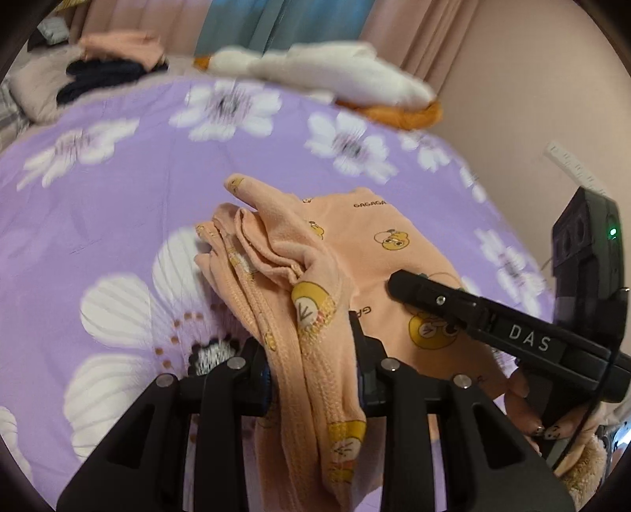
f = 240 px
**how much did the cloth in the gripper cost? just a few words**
can't tell from the photo

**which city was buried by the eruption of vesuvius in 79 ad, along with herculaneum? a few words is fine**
the roman city of pompeii

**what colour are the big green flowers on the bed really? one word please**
white

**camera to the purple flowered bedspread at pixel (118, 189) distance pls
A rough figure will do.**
0.21 m.

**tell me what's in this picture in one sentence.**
a black gripper is holding up a peach cloth with yellow cartoon prints over a bed with a purple floral cover, with curtains and some bedding in the background.

